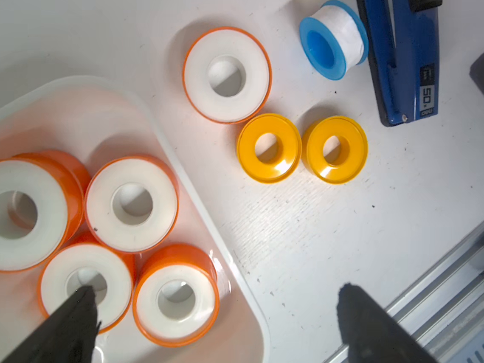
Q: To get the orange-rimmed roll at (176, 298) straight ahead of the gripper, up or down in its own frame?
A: down
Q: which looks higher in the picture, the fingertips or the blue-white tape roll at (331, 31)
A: the blue-white tape roll at (331, 31)
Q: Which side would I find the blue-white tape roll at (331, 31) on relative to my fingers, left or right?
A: right
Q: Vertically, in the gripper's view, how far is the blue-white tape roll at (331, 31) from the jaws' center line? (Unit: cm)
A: up: 6.0 cm
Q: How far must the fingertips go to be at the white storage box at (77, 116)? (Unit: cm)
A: 19.1 cm
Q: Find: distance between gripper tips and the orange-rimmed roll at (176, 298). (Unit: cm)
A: 18.5 cm
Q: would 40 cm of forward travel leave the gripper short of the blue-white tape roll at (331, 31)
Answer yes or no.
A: no
